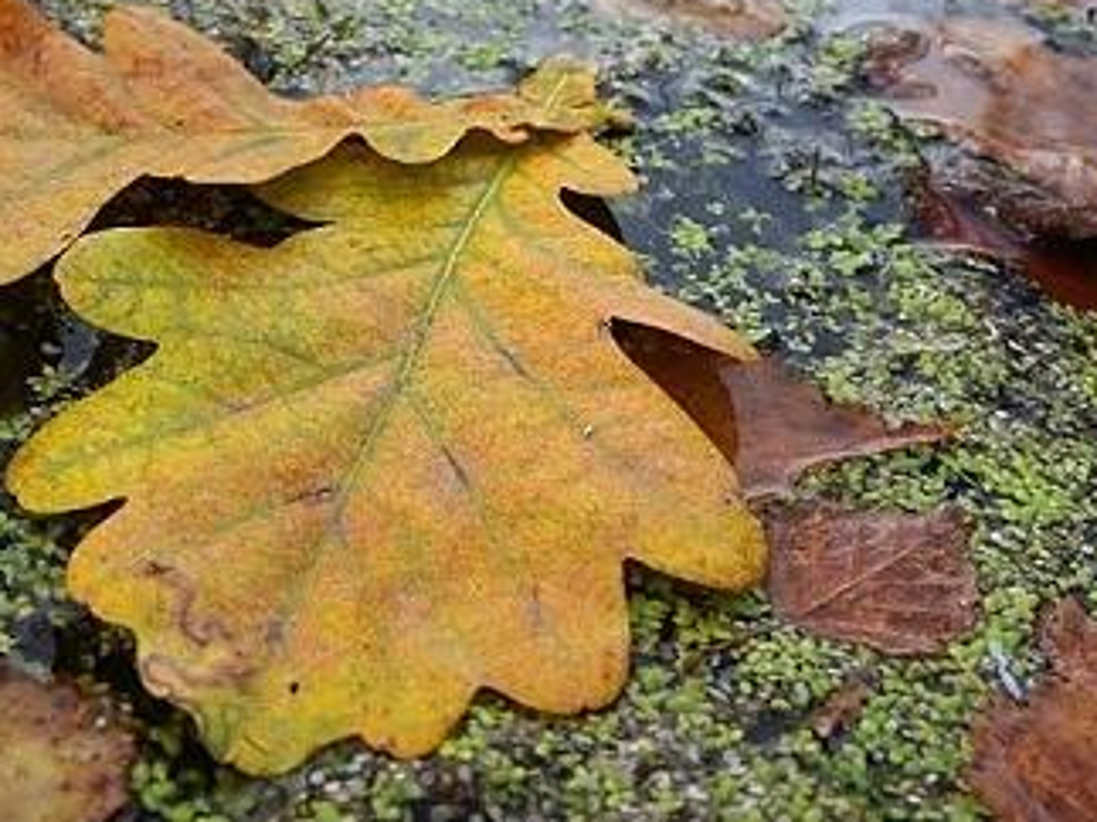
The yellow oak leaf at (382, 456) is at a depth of 295 mm.
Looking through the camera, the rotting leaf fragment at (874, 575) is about 307 mm away.
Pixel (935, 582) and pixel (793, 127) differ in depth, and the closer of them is pixel (935, 582).
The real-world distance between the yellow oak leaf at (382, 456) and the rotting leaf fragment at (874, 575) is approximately 53 mm.
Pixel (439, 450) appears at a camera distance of 297 mm.
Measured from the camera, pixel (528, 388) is 306 mm away.
